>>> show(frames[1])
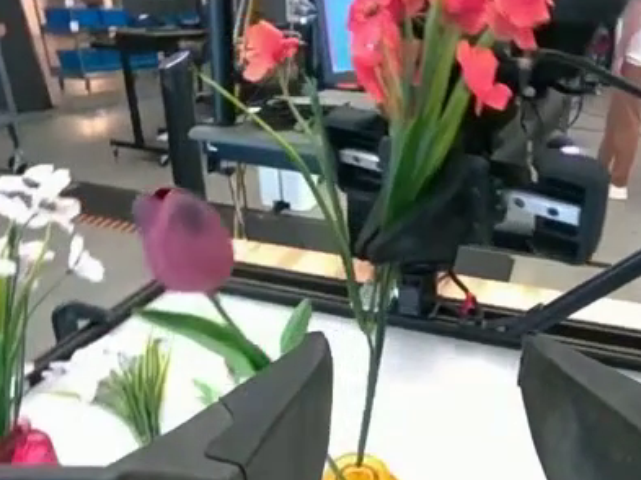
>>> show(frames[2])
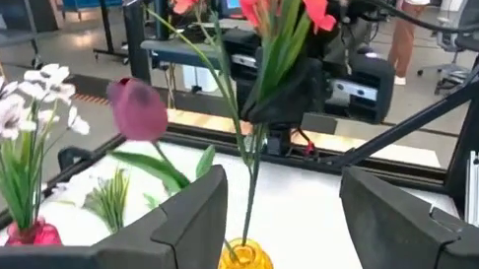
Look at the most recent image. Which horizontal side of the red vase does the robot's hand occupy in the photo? right
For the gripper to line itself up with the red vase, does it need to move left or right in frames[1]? left
